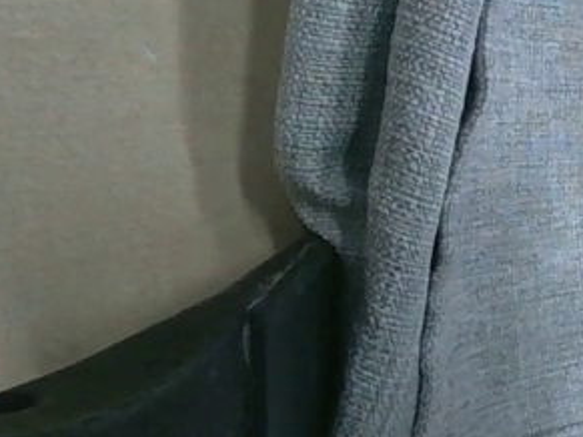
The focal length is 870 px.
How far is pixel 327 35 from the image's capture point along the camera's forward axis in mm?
137

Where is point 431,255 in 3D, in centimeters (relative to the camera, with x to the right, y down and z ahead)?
(2.4, 0.7, 15.0)

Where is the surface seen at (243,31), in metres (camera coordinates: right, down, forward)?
(-0.007, -0.031, 0.148)

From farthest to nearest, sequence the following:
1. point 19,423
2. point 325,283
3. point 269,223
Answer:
point 269,223 → point 325,283 → point 19,423

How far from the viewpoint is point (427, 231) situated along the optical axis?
5.41 inches

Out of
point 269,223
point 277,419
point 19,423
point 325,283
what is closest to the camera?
point 19,423

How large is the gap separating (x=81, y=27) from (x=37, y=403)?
0.073 metres

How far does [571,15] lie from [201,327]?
0.096 meters

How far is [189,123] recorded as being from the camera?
148 millimetres

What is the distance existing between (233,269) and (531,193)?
2.17 inches

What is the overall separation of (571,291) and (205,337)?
9.1 cm

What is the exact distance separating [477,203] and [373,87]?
31 millimetres

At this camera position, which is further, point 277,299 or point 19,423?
point 277,299

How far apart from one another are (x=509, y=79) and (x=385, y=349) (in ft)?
0.175

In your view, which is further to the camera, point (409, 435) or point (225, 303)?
point (409, 435)

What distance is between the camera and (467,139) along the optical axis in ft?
0.497

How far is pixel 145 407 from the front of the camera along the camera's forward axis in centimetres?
7.9

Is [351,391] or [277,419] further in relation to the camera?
[351,391]

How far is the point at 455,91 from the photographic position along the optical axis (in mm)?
133

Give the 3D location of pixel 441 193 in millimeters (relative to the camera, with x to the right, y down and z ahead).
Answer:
(24, -4, 138)

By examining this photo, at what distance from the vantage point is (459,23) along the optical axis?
0.131 m

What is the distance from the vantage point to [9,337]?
0.470 feet

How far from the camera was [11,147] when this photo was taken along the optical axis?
5.50 inches
